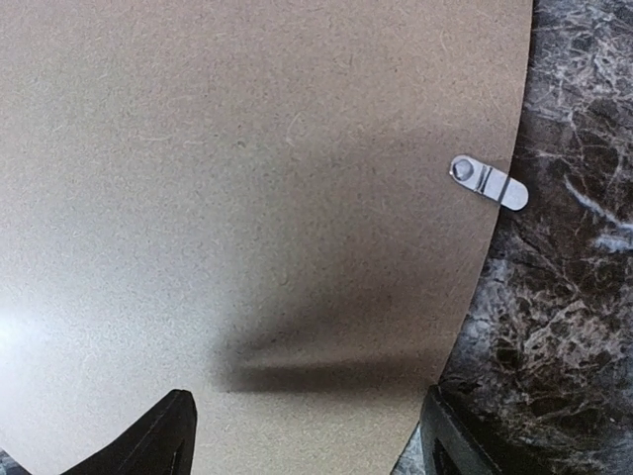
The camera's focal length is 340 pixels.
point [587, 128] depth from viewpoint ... 0.067 metres
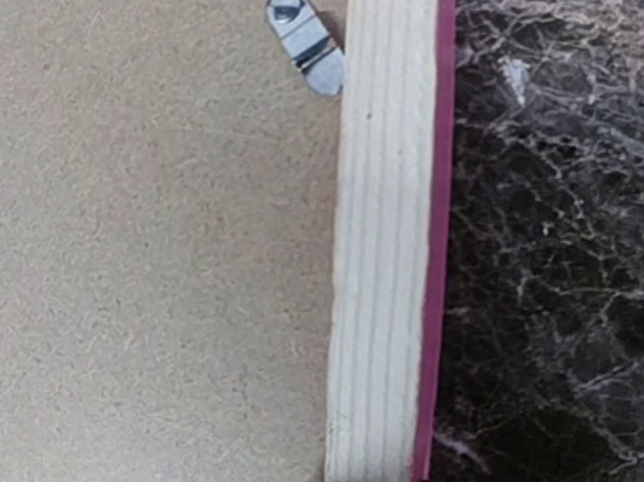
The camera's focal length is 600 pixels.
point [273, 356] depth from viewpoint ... 0.107 metres
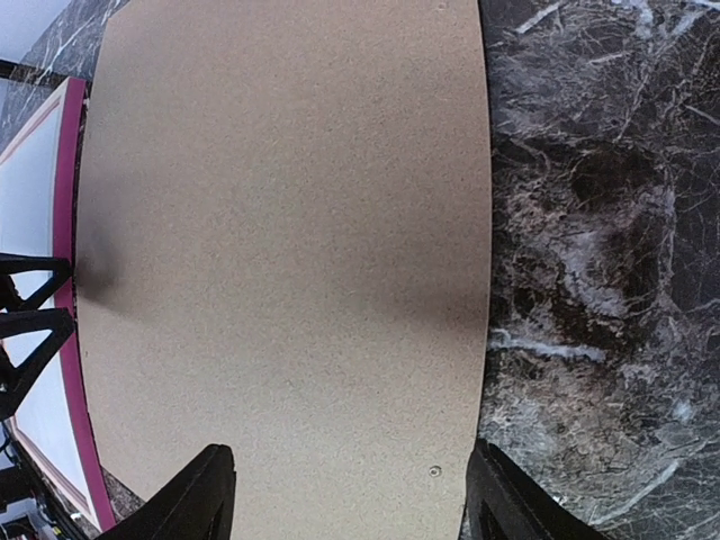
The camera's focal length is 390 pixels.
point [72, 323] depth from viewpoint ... 0.196 metres
